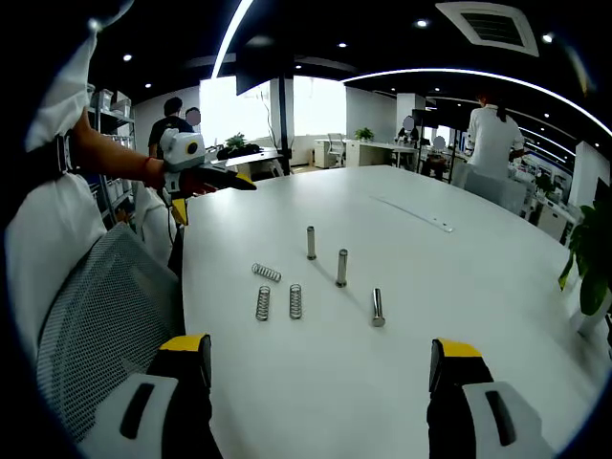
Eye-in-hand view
| direct distance pixel (350,91)–pixel (439,365) (metres) | 6.47 |
| range pixel (400,163) to pixel (383,102) (metres) | 3.04 |
| pixel (439,365) observed depth (metres) | 0.07 |
| distance camera to pixel (383,102) (metres) | 5.13 |
| lens-to-pixel (400,163) distance (metres) | 4.00 |
| pixel (402,170) camera distance (metres) | 1.11 |
| range pixel (319,349) to pixel (326,88) (metres) | 6.04 |
| which farther pixel (319,349) or pixel (350,91) | pixel (350,91) |
